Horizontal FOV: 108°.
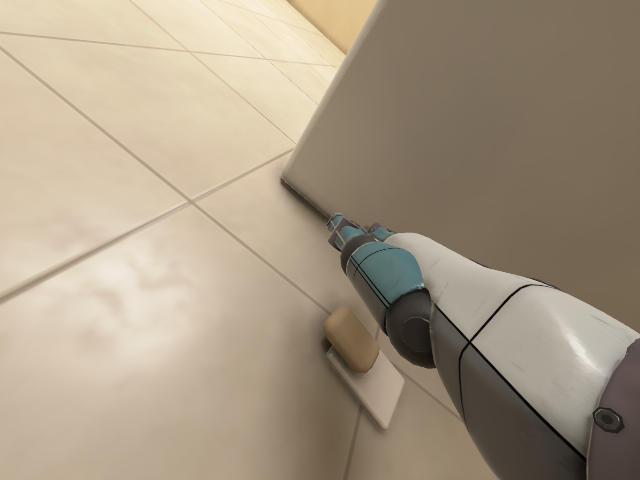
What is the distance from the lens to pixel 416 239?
12.9 centimetres

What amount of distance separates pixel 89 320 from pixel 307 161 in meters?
0.304

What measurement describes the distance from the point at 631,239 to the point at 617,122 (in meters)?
0.139

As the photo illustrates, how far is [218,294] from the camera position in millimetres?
242

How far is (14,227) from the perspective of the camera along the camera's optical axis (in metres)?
0.187

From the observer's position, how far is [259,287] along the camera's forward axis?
0.272 meters

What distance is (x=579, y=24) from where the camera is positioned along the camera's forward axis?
0.201 meters

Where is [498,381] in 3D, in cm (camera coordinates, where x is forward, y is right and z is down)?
(5.7, 4.3, 3.4)

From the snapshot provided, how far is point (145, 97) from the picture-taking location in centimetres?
34.7

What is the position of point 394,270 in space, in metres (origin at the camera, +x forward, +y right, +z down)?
(0.104, 0.033, 0.014)

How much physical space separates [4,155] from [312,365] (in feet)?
1.151

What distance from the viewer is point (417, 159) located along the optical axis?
0.304m

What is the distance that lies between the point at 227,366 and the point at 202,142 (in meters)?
0.317

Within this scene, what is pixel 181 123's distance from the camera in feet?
1.171

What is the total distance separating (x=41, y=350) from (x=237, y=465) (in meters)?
0.160

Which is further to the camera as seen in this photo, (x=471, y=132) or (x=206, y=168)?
(x=206, y=168)

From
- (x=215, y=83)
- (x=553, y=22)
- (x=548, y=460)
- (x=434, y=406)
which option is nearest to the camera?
(x=548, y=460)

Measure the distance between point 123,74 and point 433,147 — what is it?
0.459 meters

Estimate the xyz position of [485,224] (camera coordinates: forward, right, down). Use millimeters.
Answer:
(316, 224, -21)

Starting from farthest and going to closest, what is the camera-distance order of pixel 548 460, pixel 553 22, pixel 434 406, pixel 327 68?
1. pixel 327 68
2. pixel 434 406
3. pixel 553 22
4. pixel 548 460

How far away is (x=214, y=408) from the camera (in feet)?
0.622

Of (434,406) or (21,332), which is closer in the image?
(21,332)
